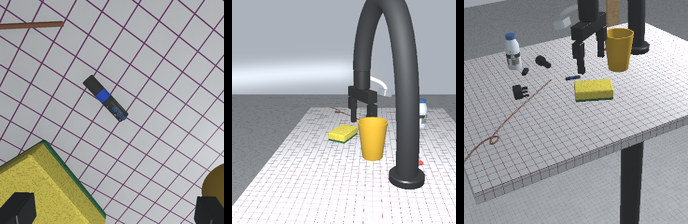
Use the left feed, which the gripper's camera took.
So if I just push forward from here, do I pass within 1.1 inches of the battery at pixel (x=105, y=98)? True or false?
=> False
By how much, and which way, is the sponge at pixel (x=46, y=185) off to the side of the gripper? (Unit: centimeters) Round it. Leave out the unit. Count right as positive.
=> -6
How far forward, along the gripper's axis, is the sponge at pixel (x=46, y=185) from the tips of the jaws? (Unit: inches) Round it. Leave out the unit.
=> 1
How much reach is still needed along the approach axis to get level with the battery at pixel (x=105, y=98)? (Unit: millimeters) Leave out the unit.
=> 43
